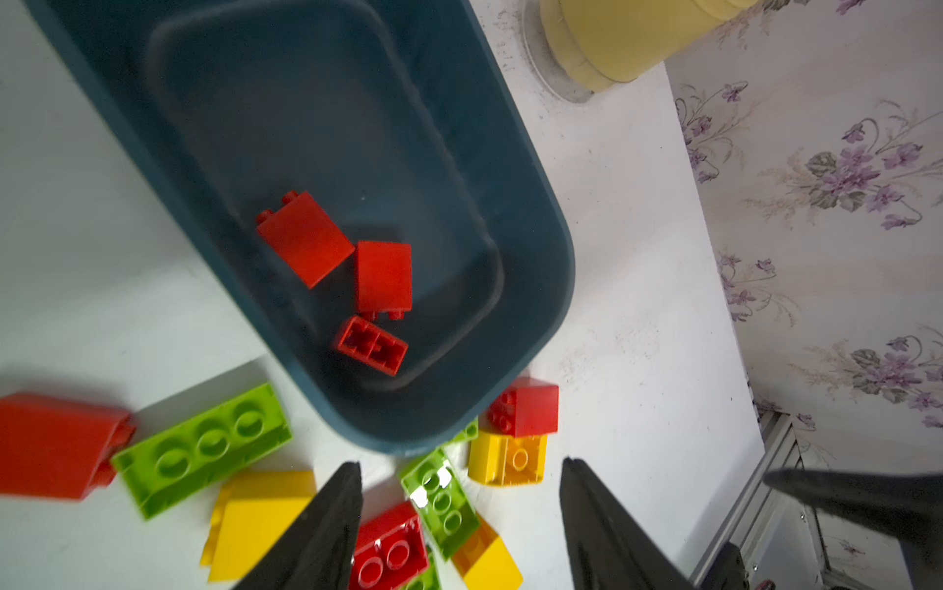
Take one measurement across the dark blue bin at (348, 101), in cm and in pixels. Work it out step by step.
True span: about 16.4 cm
Opposite edges: (197, 248), (486, 43)
Span in the image = sqrt((486 - 197)^2 + (248 - 43)^2) = 354 px
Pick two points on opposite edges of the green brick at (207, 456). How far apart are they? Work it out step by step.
True span: about 3.1 cm
Opposite edges: (188, 420), (220, 480)
Span in the image = sqrt((220 - 188)^2 + (480 - 420)^2) = 68 px
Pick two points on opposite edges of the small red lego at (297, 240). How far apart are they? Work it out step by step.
True span: about 3.1 cm
Opposite edges: (280, 256), (327, 215)
Span in the image = sqrt((327 - 280)^2 + (256 - 215)^2) = 62 px
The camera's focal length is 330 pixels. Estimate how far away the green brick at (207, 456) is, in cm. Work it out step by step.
Distance from the camera = focal length * true span / span in the image = 330 * 3.1 / 68 = 15.0 cm
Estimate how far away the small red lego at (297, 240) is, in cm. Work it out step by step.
Distance from the camera = focal length * true span / span in the image = 330 * 3.1 / 62 = 16.5 cm
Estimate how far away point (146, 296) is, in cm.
15.9
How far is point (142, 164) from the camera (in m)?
0.11
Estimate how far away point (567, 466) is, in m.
0.09
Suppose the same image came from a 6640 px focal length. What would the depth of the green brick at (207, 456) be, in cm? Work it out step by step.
Distance from the camera = focal length * true span / span in the image = 6640 * 3.1 / 68 = 302.7 cm
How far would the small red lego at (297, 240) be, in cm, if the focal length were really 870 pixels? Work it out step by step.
Distance from the camera = focal length * true span / span in the image = 870 * 3.1 / 62 = 43.5 cm
